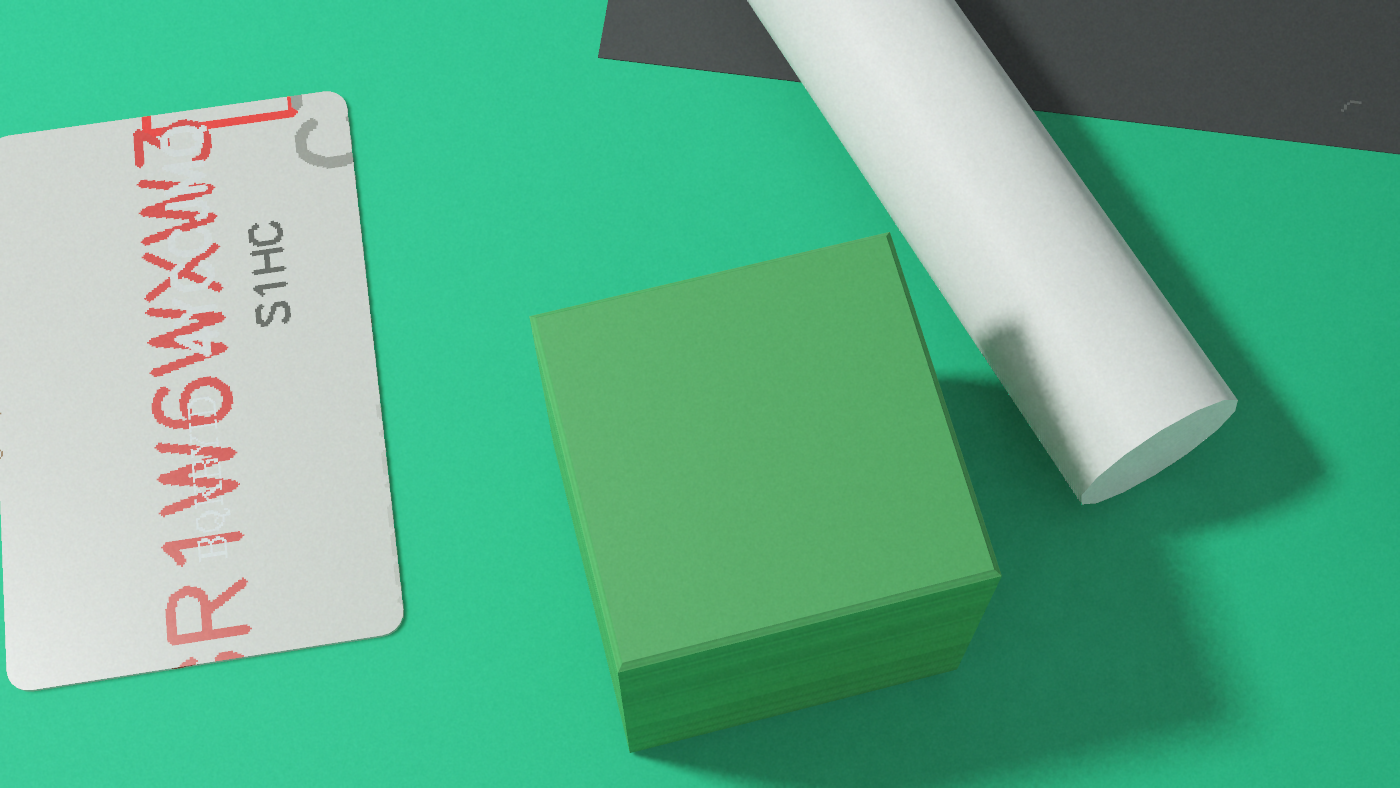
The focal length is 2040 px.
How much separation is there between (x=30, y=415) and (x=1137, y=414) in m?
0.154

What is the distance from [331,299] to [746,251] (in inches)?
2.40

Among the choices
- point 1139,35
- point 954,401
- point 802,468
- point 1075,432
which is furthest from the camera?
point 1139,35

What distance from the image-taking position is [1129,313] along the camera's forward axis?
27.0 centimetres

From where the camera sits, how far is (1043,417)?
274 mm

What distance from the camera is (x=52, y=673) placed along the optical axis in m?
0.277

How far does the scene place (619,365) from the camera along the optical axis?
24.5 cm

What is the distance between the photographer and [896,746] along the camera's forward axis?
10.80 inches

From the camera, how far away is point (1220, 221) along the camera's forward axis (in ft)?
0.995

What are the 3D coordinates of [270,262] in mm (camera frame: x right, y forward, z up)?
(-63, 300, 19)

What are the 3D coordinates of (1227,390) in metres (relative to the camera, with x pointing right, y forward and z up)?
(0.070, 0.272, 0.000)

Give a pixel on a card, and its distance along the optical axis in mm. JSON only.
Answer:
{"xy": [188, 395], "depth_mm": 292}

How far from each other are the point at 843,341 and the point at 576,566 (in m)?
0.059

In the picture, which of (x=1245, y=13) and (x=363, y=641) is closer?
(x=363, y=641)

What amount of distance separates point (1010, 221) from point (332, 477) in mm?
101

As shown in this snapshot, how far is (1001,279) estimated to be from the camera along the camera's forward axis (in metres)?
0.275

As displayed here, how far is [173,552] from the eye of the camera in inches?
11.15
